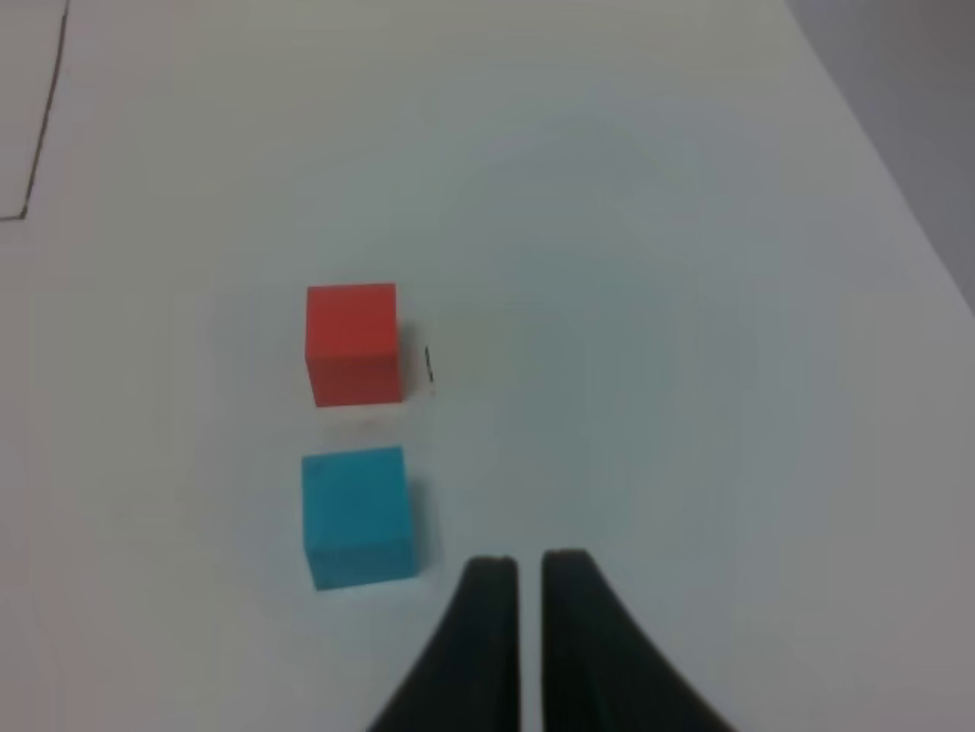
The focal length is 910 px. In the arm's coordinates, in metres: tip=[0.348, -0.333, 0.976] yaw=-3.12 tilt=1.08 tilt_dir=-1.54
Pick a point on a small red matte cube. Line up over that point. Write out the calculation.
Small red matte cube: at (354, 343)
Where the gripper would land: below the picture
Error right in the picture ≈ -0.065 m
Error up in the picture ≈ 0.205 m
Picture right, in the arm's axes = (cos(yaw), sin(yaw)) = (cos(-3.12), sin(-3.12)) = (-1.000, -0.022)
Picture up, in the arm's axes = (-sin(yaw), cos(yaw)) = (0.022, -1.000)
Move = error right × picture right + error up × picture up = -0.065 × (-1.000, -0.022) + 0.205 × (0.022, -1.000) = (0.070, -0.204) m
Goal = tip + move = (0.348, -0.333) + (0.070, -0.204) = (0.418, -0.537) m
Distance to move = √(0.070² + (-0.204)²) = 0.216 m
Lined up to begin with (within 0.02 m)? 0.216 ≥ 0.02, so no
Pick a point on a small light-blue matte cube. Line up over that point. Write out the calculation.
Small light-blue matte cube: at (358, 517)
Where the gripper would land: below the picture
Error right in the picture ≈ -0.057 m
Error up in the picture ≈ 0.124 m
Picture right, in the arm's axes = (cos(yaw), sin(yaw)) = (cos(-3.12), sin(-3.12)) = (-1.000, -0.022)
Picture up, in the arm's axes = (-sin(yaw), cos(yaw)) = (0.022, -1.000)
Move = error right × picture right + error up × picture up = -0.057 × (-1.000, -0.022) + 0.124 × (0.022, -1.000) = (0.060, -0.123) m
Goal = tip + move = (0.348, -0.333) + (0.060, -0.123) = (0.408, -0.456) m
Distance to move = √(0.060² + (-0.123)²) = 0.137 m
Lined up to begin with (within 0.02 m)? 0.137 ≥ 0.02, so no
